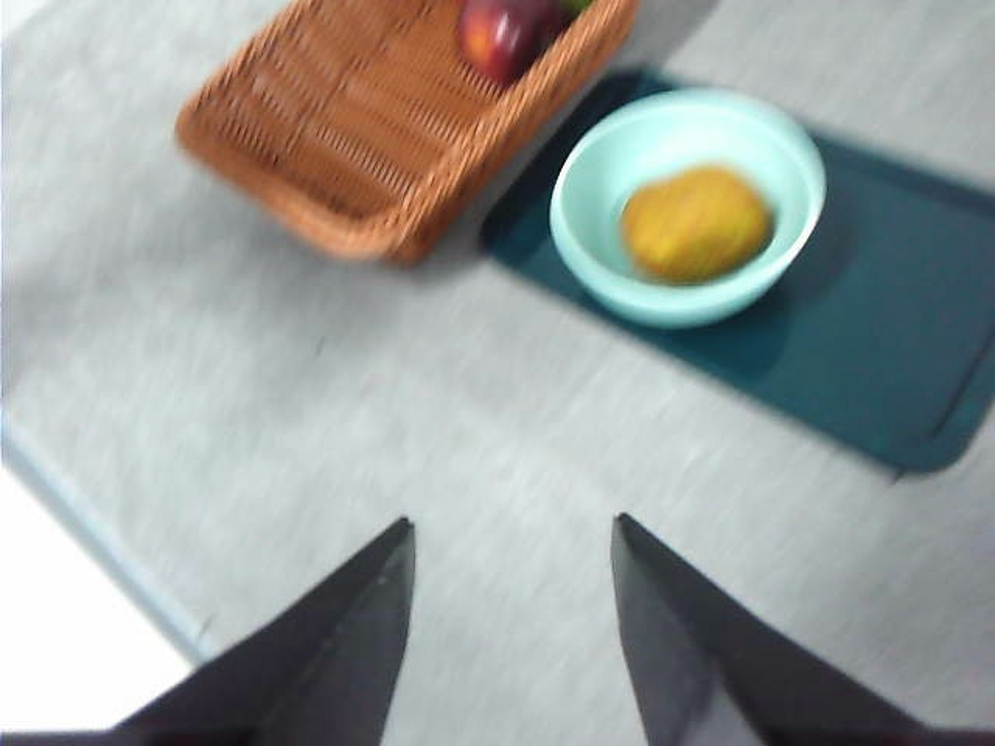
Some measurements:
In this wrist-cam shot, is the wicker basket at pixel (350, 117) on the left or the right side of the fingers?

Left

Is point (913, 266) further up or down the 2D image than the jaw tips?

Up

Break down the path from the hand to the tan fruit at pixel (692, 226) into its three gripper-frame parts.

0.086m to the right, 0.016m up, 0.232m forward

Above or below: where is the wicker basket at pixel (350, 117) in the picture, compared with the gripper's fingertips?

Above

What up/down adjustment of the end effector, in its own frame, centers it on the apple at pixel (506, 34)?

0.105m up

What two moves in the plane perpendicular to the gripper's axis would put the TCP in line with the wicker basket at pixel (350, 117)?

0.107m to the left, 0.060m up

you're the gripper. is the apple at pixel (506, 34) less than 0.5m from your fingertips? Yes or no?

Yes

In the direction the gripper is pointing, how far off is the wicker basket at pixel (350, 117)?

About 0.396m

